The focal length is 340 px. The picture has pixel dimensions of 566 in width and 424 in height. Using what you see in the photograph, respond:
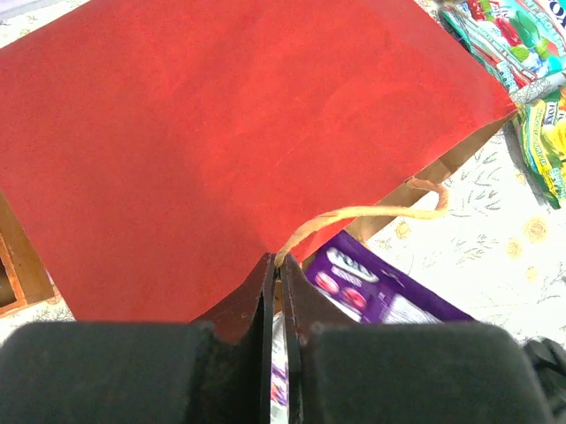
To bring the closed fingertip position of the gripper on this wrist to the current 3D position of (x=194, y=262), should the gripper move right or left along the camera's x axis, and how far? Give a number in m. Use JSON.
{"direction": "left", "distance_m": 0.044}

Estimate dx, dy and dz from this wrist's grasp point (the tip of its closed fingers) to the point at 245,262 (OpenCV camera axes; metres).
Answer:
(-0.017, 0.005, 0.029)

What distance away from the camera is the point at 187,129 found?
0.202 metres

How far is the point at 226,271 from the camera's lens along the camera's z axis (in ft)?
0.584

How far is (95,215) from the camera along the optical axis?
19.5cm

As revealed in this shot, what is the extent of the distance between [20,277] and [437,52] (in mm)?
371

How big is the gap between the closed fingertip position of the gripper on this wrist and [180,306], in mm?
62

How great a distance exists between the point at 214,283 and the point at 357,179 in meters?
0.093

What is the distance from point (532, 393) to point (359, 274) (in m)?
0.244

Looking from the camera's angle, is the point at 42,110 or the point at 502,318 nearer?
the point at 42,110

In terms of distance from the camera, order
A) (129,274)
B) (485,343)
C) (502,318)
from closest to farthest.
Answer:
1. (485,343)
2. (129,274)
3. (502,318)

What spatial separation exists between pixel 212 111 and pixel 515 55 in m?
0.400

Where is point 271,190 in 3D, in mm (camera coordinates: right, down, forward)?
(-8, -15, 188)

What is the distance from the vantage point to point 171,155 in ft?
0.650

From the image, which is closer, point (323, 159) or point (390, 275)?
point (323, 159)

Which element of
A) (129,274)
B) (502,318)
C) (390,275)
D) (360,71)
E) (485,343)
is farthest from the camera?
(502,318)

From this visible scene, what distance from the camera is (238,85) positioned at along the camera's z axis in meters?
0.208

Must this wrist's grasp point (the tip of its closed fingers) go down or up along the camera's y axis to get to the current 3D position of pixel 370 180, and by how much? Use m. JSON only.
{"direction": "up", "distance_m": 0.038}

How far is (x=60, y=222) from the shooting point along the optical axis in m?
0.195

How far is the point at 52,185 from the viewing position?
20.0cm

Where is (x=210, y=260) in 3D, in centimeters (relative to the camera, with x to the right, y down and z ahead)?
(-4.0, 2.3, 18.1)

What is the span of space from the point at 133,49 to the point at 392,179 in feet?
0.595

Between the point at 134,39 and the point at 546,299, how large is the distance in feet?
1.674

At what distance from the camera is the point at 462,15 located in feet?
1.335

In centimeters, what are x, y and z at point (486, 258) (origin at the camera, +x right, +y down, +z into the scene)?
(24.2, 5.0, 40.9)

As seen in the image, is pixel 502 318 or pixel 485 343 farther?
pixel 502 318

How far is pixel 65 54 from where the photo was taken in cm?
21.2
